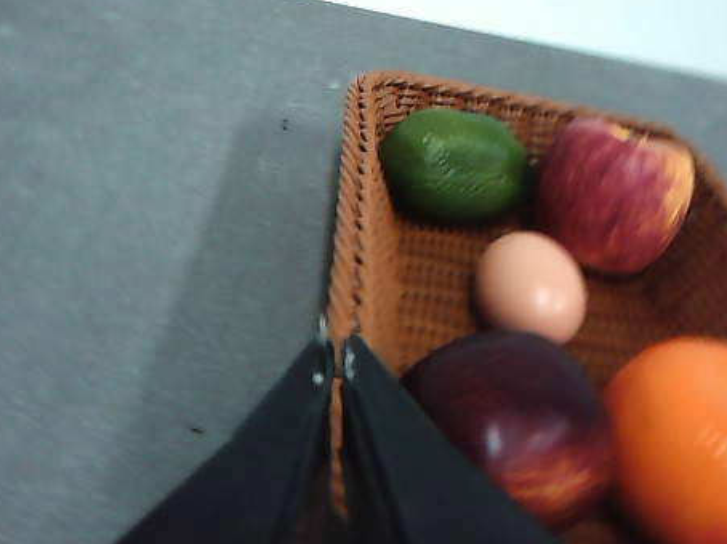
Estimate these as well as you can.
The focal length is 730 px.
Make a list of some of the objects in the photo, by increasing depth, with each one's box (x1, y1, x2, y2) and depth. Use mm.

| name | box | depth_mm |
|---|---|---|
| red apple | [402, 331, 613, 528] | 206 |
| brown egg | [476, 232, 588, 344] | 300 |
| red apple | [536, 118, 695, 274] | 341 |
| green avocado | [380, 107, 532, 222] | 358 |

